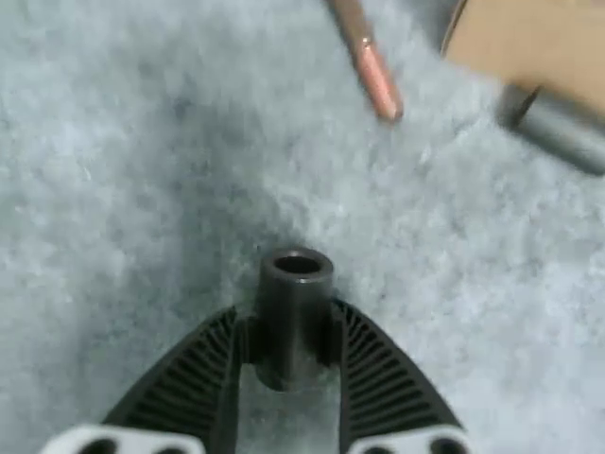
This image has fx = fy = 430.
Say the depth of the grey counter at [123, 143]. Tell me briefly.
The distance between the lens and the grey counter at [123, 143] is 150 millimeters.
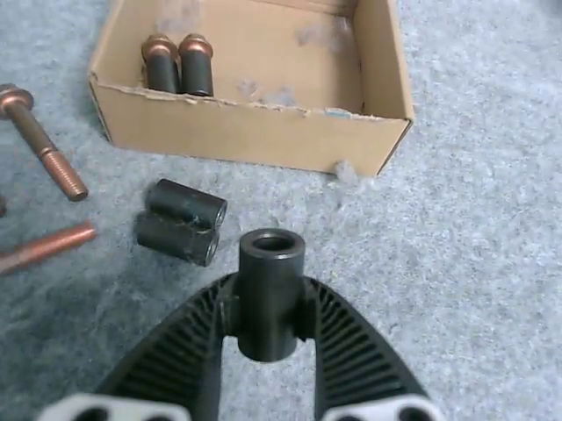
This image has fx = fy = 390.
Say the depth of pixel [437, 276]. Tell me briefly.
The distance between the lens and pixel [437, 276] is 208 millimeters.
